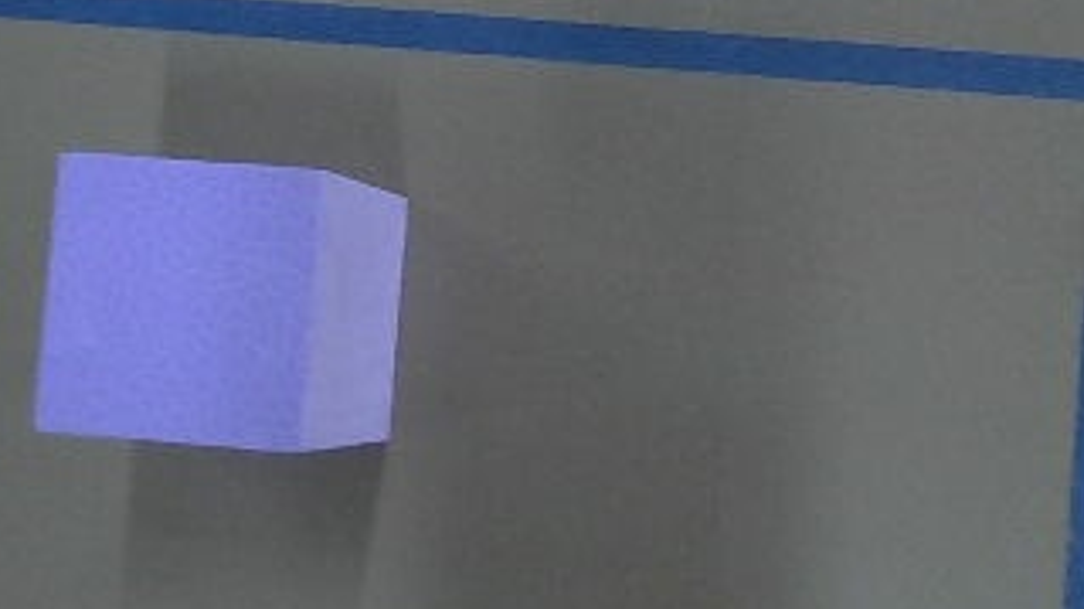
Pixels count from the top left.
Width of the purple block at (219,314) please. It's about 8.0 cm across.
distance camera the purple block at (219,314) About 33.7 cm.
